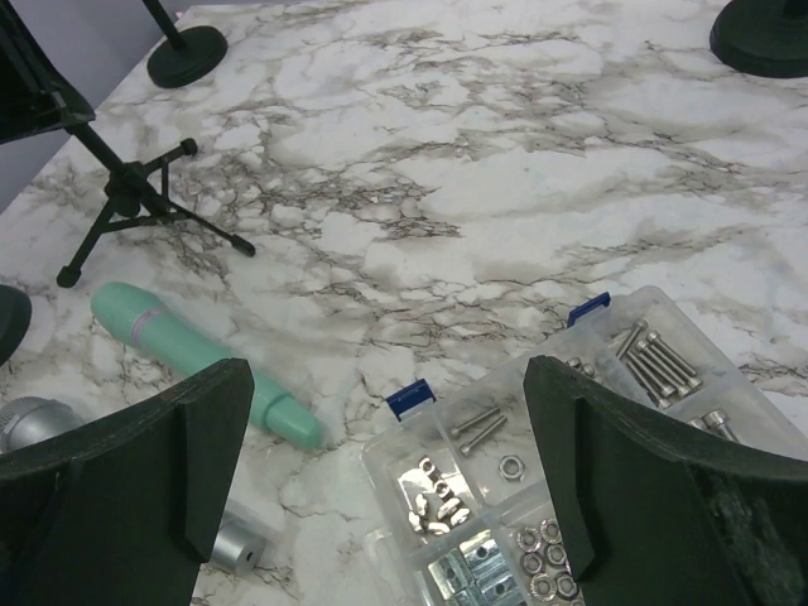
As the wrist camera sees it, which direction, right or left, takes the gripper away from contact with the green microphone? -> right
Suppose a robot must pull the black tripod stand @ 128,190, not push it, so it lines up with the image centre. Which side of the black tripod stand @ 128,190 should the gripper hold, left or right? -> right
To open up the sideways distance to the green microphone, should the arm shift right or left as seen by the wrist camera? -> right
